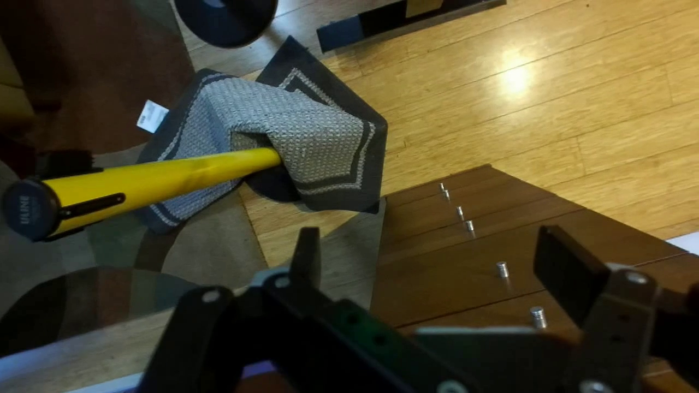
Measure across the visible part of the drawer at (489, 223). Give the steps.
Physical size: about 34.0 cm
Edges: (379, 255), (570, 201)
Size in pixels = sqrt((570 - 379)^2 + (255 - 201)^2) = 198 px
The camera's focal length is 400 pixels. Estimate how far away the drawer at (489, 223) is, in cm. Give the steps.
Depth = focal length * physical size / size in pixels = 400 * 34.0 / 198 = 68.7 cm
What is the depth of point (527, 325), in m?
0.376
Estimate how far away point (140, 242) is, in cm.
150.5
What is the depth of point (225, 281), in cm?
150.8
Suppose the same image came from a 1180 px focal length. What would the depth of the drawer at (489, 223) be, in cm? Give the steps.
Depth = focal length * physical size / size in pixels = 1180 * 34.0 / 198 = 202.6 cm
